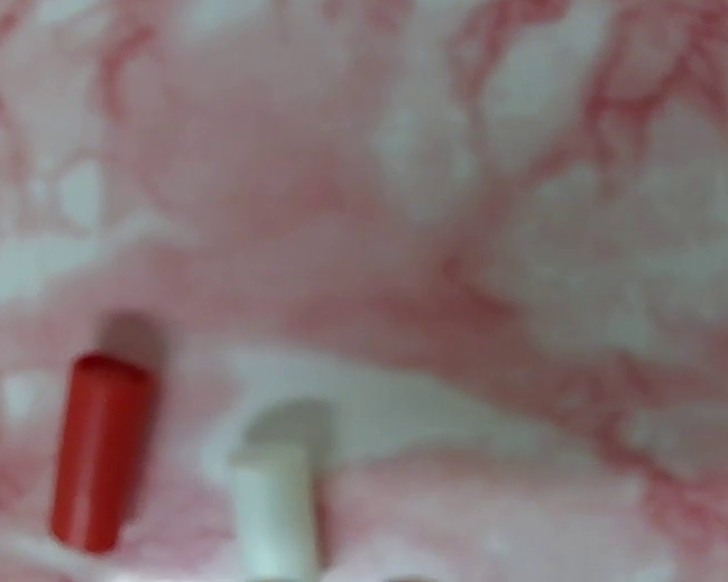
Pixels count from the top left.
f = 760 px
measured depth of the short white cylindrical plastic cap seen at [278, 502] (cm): 13.1
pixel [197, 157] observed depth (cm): 14.0
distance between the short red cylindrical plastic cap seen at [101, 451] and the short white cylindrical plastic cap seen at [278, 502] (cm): 3.5
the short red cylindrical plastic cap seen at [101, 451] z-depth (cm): 13.3
